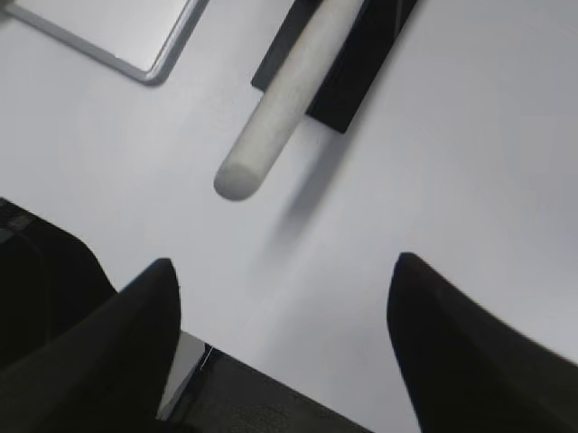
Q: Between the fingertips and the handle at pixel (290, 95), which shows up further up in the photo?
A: In the photo, the handle at pixel (290, 95) appears further up.
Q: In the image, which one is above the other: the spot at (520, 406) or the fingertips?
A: In the image, the fingertips are above the spot at (520, 406).
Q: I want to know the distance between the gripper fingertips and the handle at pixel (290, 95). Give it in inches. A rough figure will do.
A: Close to 4 inches.
